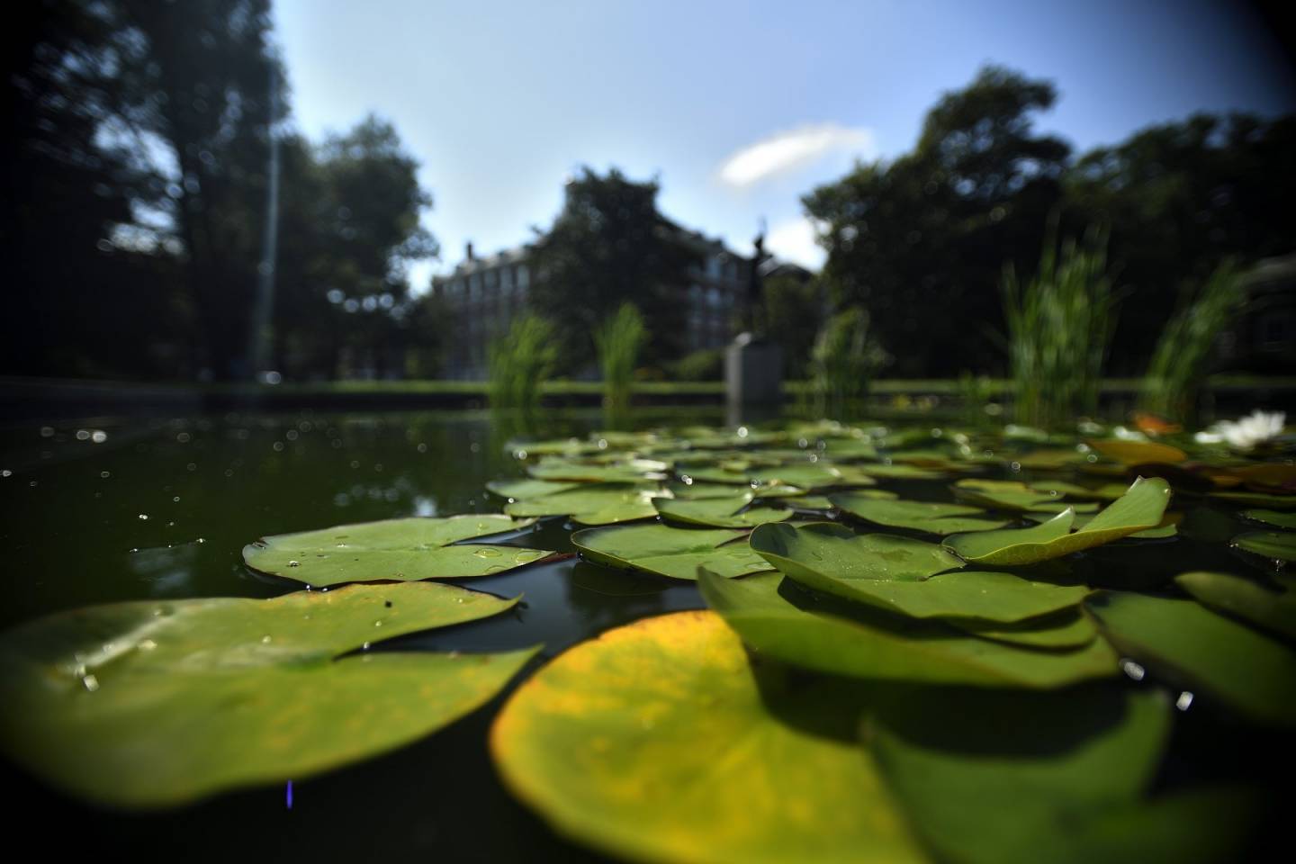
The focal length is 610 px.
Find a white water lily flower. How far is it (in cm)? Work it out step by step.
Position in the image: (1245, 430)
Edge pixels: (1195, 439), (1286, 421)
Apparent size = sqrt((1286 - 1195)**2 + (439 - 421)**2) = 93 px
Physical size ~ 11.3 cm
Depth = focal length * physical size / apparent size = 610 * 11.3 / 93 = 74.1 cm
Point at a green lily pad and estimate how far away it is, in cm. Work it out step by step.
Position in the image: (892, 643)
Edge pixels: (709, 604), (1113, 674)
Apparent size = sqrt((1113 - 709)**2 + (674 - 604)**2) = 410 px
Physical size ~ 23.2 cm
Depth = focal length * physical size / apparent size = 610 * 23.2 / 410 = 34.5 cm
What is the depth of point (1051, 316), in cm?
101.2
